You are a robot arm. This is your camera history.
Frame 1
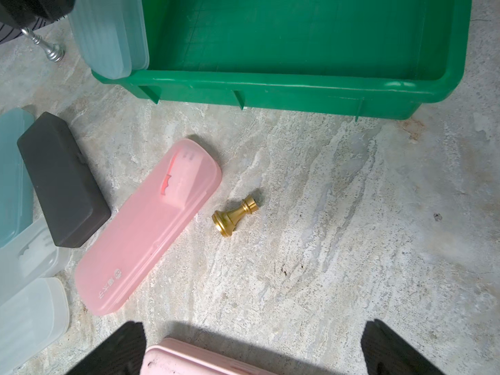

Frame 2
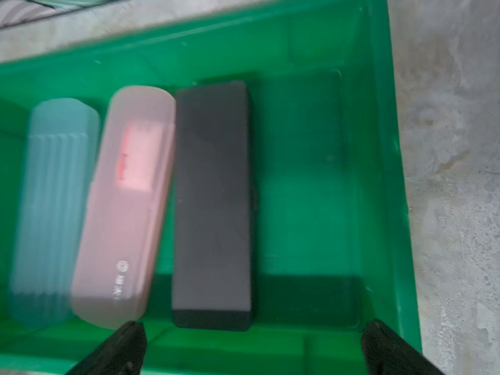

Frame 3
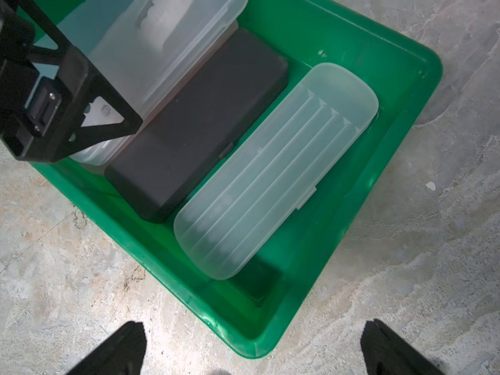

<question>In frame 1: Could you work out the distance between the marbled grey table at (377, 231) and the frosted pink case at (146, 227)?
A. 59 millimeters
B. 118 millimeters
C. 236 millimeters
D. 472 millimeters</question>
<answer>C</answer>
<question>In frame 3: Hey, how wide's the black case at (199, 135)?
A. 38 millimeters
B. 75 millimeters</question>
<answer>B</answer>
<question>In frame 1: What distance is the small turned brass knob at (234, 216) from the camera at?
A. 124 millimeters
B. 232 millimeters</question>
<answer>B</answer>
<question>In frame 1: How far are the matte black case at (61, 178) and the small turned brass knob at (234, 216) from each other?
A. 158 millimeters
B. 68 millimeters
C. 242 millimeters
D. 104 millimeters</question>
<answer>C</answer>
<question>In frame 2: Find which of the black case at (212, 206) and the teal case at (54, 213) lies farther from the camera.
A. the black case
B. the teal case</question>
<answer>B</answer>
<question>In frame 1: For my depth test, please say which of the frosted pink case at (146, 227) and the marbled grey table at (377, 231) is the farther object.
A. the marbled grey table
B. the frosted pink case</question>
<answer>B</answer>
